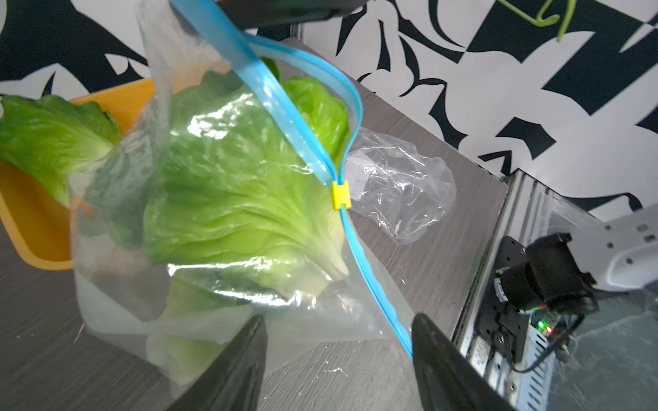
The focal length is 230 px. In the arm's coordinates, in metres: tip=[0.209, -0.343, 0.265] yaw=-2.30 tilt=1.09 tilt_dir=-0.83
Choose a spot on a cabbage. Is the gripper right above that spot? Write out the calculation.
Cabbage: pixel (69, 141)
Where the gripper would land: (299, 356)
Error right in the image ~ -0.288 m
Error up in the image ~ 0.190 m
Image right, in the arm's axes = (cos(yaw), sin(yaw)) = (cos(-2.30), sin(-2.30)) = (-0.666, -0.746)
Image up, in the arm's axes = (-sin(yaw), cos(yaw)) = (0.746, -0.666)
Move = error right * image right + error up * image up = -0.288 * (-0.666, -0.746) + 0.190 * (0.746, -0.666) = (0.334, 0.088) m
Target = tip + move = (0.209, -0.343) + (0.334, 0.088) = (0.543, -0.255) m
Length of the move = sqrt(0.334**2 + 0.088**2) = 0.345 m
Lined up (within 0.02 m)? 0.345 >= 0.02, so no
